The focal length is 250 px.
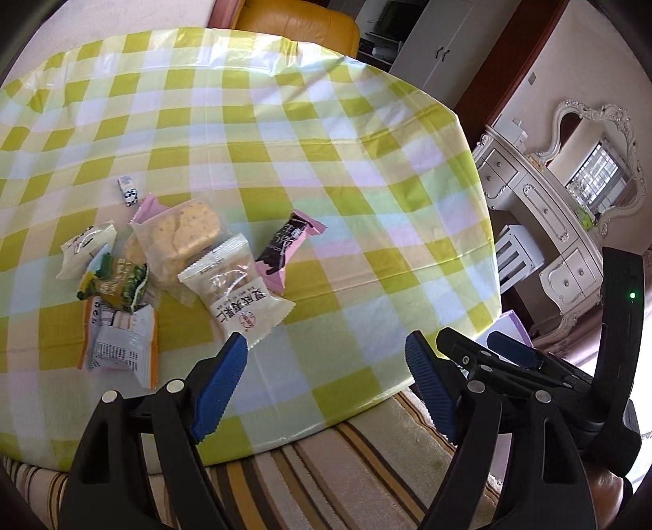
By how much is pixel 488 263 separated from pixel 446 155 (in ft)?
0.618

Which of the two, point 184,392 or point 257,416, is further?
point 257,416

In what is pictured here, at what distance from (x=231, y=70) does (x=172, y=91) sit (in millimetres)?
131

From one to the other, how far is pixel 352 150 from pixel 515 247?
3.445 feet

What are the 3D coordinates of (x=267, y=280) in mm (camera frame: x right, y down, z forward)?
(-50, 8, 208)

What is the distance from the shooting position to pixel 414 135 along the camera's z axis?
368 mm

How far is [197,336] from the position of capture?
166 millimetres

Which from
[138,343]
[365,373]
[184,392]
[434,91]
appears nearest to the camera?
[184,392]

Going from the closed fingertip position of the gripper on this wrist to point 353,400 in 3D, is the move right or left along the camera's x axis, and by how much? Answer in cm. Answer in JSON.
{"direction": "right", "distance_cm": 2.2}

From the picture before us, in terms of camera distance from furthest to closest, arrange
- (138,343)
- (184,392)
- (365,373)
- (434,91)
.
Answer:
(434,91) → (365,373) → (138,343) → (184,392)

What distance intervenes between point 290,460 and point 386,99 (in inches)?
22.14

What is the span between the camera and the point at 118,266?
0.134 metres

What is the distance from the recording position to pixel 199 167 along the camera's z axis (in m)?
0.267

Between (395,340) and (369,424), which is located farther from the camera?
(395,340)

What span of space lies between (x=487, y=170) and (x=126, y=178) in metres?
1.580

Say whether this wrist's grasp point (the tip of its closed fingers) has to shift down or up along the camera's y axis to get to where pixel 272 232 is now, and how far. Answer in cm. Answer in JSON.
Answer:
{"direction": "up", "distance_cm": 7.4}

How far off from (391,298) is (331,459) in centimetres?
17.1

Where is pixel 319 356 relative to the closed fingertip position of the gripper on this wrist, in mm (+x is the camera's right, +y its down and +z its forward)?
(-6, 34, 63)

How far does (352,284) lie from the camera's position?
0.249 m

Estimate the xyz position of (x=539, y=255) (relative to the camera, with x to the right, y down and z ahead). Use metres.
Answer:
(1.125, -0.083, 0.977)

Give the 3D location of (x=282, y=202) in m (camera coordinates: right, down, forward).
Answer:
(-0.052, -0.079, 0.280)

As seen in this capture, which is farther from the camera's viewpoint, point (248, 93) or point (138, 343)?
point (248, 93)

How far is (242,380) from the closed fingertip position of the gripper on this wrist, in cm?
8.0

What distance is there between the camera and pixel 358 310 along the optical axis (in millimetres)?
234

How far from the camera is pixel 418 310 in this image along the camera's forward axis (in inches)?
10.30

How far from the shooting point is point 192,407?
0.064 metres

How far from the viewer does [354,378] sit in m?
0.193
